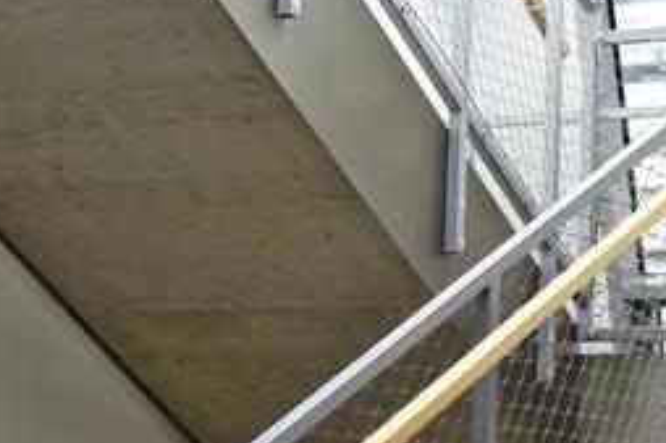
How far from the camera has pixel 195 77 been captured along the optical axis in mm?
4576

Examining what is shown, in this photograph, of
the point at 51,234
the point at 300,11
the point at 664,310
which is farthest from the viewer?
the point at 664,310

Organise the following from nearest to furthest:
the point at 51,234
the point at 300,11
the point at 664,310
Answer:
the point at 300,11 < the point at 51,234 < the point at 664,310

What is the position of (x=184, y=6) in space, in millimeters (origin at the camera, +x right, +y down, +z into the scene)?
(-332, -482, 4382)

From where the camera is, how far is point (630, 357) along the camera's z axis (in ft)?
19.0

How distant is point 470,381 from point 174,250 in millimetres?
1911

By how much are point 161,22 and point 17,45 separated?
0.45m

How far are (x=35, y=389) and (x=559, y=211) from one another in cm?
219

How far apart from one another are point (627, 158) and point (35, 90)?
59.3 inches

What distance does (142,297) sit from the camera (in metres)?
5.65

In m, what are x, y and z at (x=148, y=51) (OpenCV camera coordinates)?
(-0.43, -0.40, 4.54)

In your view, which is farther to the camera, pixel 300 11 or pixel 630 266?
pixel 630 266

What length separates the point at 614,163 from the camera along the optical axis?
435 centimetres

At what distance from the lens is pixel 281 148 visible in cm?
474

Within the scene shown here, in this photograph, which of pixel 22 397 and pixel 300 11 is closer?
pixel 300 11

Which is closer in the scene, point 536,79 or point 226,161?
point 226,161

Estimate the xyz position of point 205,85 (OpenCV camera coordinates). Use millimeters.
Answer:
(-299, -321, 4594)

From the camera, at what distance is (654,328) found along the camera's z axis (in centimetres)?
558

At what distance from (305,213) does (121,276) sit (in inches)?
31.9

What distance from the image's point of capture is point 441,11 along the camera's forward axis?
6275 mm

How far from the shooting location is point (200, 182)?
498cm

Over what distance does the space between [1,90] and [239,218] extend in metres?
0.69

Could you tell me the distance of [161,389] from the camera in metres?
6.16
